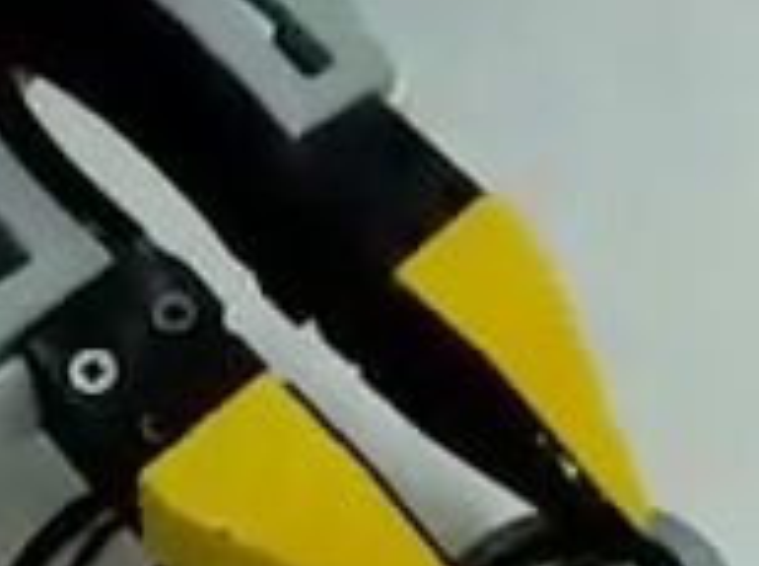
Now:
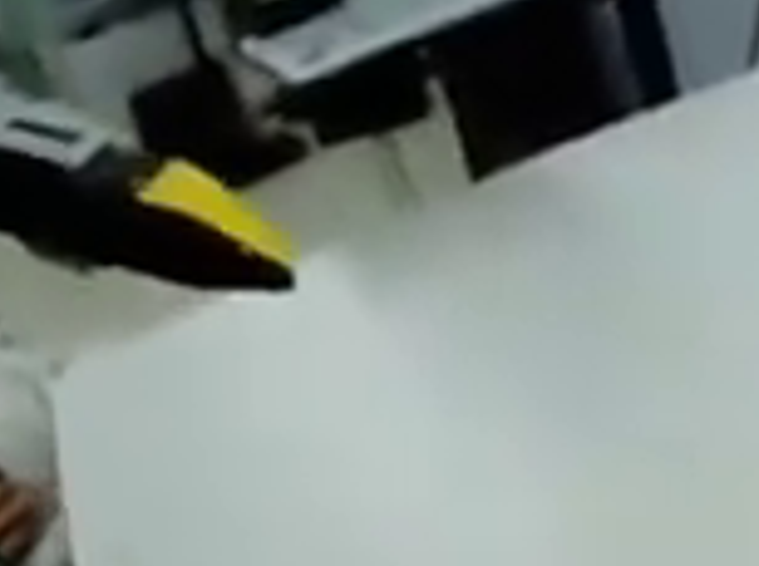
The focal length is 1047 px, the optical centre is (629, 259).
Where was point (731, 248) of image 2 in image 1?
out of view
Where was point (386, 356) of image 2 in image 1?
hidden
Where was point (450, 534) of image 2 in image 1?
hidden
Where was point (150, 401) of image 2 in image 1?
out of view
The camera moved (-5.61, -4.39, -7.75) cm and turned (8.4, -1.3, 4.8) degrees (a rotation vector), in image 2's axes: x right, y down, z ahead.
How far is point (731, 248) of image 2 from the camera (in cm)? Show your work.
Same point in image 1: out of view, so can't triangulate
Depth ~ 49.0 cm
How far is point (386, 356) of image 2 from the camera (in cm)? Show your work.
Same point in image 1: hidden, so can't triangulate
Depth ~ 46.6 cm
